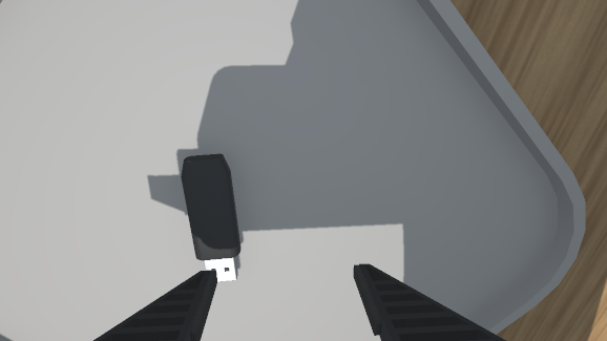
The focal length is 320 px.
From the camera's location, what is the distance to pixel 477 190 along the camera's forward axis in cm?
13.6

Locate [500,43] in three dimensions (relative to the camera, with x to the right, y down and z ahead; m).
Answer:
(0.072, -0.047, 0.120)

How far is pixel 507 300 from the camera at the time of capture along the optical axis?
6.06 inches

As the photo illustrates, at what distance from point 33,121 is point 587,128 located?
0.212 metres

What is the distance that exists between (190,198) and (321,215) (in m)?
0.052

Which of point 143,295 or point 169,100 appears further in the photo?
point 143,295

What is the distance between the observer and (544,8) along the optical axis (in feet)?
0.385

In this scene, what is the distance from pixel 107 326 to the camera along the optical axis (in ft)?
0.468

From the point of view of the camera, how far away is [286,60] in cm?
11.3

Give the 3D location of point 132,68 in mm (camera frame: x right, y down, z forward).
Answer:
(-59, -35, 110)

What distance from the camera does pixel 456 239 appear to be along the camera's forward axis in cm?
14.3

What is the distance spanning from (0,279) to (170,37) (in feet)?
0.400

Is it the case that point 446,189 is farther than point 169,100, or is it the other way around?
point 446,189

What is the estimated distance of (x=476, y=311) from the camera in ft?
0.514

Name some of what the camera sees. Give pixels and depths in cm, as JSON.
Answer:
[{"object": "tray", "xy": [300, 133], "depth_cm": 12.2}, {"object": "plug", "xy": [212, 213], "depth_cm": 12.0}]

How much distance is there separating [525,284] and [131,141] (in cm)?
18.1

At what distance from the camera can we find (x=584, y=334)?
0.172 meters
